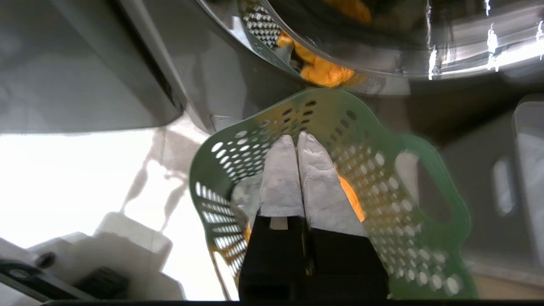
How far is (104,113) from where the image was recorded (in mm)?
581

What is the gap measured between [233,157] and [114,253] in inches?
15.71

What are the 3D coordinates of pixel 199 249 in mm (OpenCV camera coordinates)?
(-170, 221, 631)

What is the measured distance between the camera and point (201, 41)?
332 millimetres

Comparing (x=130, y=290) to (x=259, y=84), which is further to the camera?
(x=130, y=290)

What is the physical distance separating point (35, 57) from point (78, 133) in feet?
1.055

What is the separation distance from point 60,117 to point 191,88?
0.337 meters

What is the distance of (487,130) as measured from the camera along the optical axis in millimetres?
497

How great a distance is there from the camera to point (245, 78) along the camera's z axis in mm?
412

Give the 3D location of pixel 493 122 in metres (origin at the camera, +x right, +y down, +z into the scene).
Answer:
(0.395, -0.057, 0.487)

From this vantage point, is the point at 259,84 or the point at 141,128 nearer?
the point at 259,84

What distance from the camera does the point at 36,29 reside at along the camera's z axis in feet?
1.102

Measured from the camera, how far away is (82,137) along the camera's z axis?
67.5 cm

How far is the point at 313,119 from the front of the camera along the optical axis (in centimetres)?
45.7

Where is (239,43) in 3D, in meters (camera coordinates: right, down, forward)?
(-0.041, -0.135, 0.334)

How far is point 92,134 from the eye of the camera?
67.7 cm

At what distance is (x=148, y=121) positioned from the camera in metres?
0.650

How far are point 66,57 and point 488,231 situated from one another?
0.765m

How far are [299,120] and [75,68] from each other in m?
0.359

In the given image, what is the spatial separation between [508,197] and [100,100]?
0.764 meters

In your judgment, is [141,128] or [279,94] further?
[141,128]
